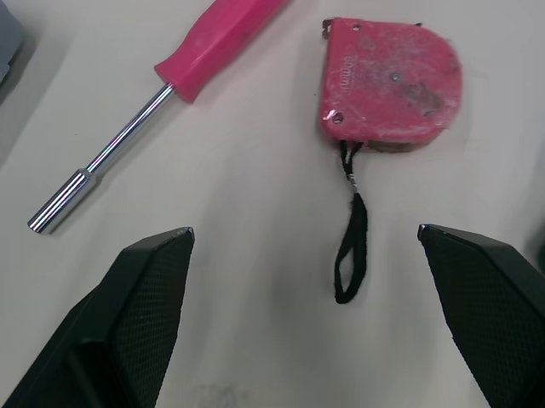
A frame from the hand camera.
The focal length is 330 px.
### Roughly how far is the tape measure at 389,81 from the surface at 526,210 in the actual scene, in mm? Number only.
76

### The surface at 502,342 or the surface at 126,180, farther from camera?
surface at 126,180

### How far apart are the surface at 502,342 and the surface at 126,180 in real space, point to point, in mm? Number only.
144

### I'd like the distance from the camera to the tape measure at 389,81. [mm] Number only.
135

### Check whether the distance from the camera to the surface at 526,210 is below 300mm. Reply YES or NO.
YES.

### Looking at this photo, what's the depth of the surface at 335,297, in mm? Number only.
127

